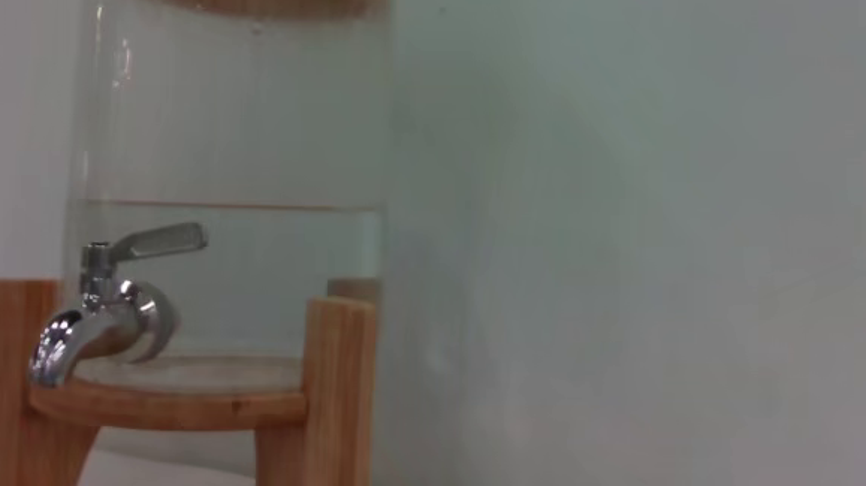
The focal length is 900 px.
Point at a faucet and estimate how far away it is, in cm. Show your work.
Pixel: (123, 317)
Edge pixels: (79, 285), (172, 331)
Size in the image = sqrt((172 - 79)^2 + (331 - 285)^2) = 104 px
True size: about 4.2 cm
Depth = focal length * true size / size in the image = 900 * 4.2 / 104 = 36.3 cm
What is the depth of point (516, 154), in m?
0.552
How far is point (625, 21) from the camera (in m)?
0.531
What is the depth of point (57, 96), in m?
0.689
